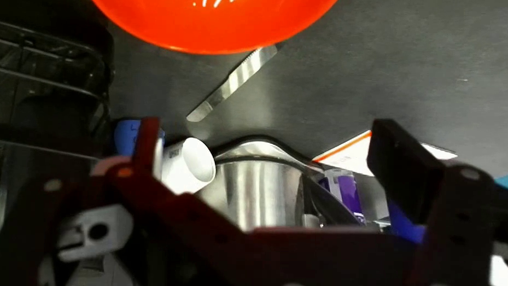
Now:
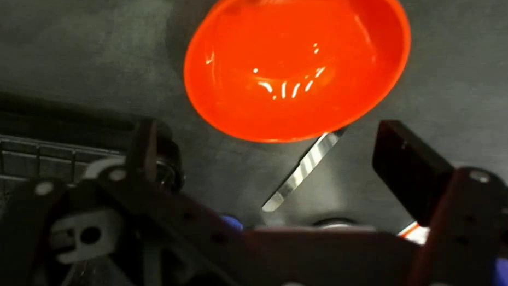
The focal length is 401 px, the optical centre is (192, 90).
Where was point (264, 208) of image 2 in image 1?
[189, 118]
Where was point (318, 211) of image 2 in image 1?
[245, 127]
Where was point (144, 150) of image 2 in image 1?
on the gripper
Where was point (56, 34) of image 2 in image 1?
out of view
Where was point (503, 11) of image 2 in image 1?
out of view
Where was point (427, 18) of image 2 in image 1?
out of view
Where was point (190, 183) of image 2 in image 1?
[109, 83]
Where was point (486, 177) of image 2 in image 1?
on the gripper
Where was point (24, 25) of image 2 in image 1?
out of view
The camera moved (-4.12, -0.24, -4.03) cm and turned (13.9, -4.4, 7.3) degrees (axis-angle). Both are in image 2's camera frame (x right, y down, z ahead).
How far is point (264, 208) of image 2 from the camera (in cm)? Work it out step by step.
Same point in image 1: (189, 118)
Lens distortion: small
Corrected for the turn = (189, 118) rotated by (-13.9, 4.4, -7.3) degrees = (231, 218)
Parallax in x = 231 − 264 = -33 px
Pixels from centre = 231 − 192 = 39 px
Depth = (focal length × move right − pixels from centre × move ahead) / parallax = (401 × (-4.12) − 39 × (-4.03)) / (-33) = (-1652.12 − (-157.17)) / (-33) = -1494.95 / (-33) = 45.3 cm
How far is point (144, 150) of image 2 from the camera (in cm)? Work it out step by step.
Same point in image 1: it moves with the camera, so can't triangulate
Depth ≈ 12.8 cm
